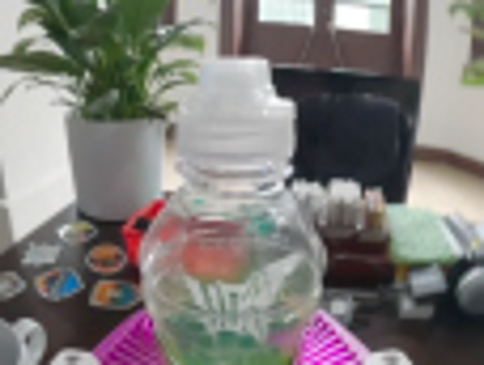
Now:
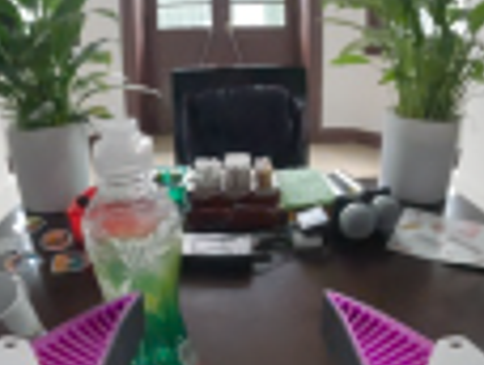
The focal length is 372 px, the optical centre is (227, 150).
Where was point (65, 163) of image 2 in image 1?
[133, 164]
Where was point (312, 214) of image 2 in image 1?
[428, 276]
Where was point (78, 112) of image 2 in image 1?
[155, 105]
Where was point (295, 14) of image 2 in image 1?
[399, 22]
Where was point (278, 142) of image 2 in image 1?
[383, 164]
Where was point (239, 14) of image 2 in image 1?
[342, 16]
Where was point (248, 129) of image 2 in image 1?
[351, 144]
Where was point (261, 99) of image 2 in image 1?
[368, 112]
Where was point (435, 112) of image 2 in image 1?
out of view
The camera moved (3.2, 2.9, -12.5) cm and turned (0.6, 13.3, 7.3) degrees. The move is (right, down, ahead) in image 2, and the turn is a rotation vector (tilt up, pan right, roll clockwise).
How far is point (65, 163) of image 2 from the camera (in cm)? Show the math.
Match in image 1: (133, 164)
Lens distortion: too large to triangulate
Depth ≈ 59.7 cm
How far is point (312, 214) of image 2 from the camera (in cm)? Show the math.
Match in image 1: (428, 276)
Lens distortion: too large to triangulate
Depth ≈ 52.5 cm
